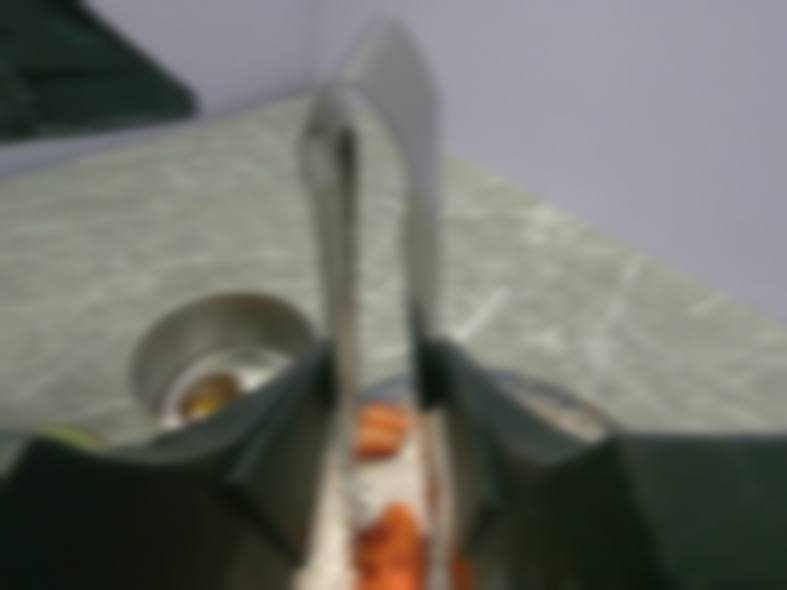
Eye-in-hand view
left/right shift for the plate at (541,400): right 11 centimeters
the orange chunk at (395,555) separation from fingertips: 16 centimeters
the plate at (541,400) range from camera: 36 centimeters
